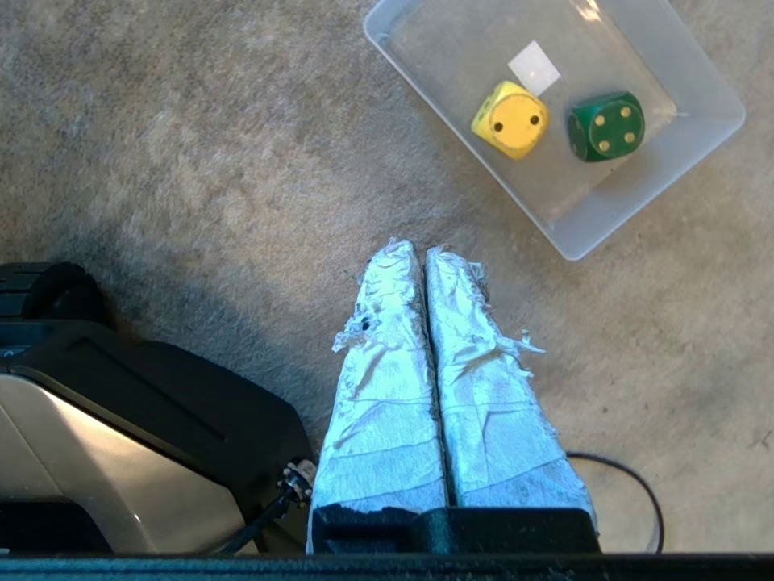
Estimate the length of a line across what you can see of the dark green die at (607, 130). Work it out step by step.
Real size ≈ 5.3 cm
Endpoints: (599, 96), (615, 159)
Size in the image = √((615 − 599)² + (159 − 96)²) = 65 px
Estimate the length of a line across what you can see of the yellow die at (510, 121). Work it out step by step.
Real size ≈ 5.0 cm
Endpoints: (493, 146), (531, 93)
Size in the image = √((531 − 493)² + (146 − 93)²) = 65 px
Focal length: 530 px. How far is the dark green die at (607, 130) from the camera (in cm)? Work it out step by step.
Depth = focal length × real size / size in the image = 530 × 5.3 / 65 = 43.2 cm
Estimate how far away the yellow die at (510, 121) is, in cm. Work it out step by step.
Depth = focal length × real size / size in the image = 530 × 5.0 / 65 = 40.8 cm
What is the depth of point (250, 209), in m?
0.51
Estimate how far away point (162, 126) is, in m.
0.49
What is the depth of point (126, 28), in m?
0.46
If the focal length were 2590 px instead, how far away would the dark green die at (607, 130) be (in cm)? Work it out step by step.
Depth = focal length × real size / size in the image = 2590 × 5.3 / 65 = 211.2 cm
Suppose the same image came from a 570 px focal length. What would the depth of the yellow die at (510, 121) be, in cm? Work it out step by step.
Depth = focal length × real size / size in the image = 570 × 5.0 / 65 = 43.8 cm
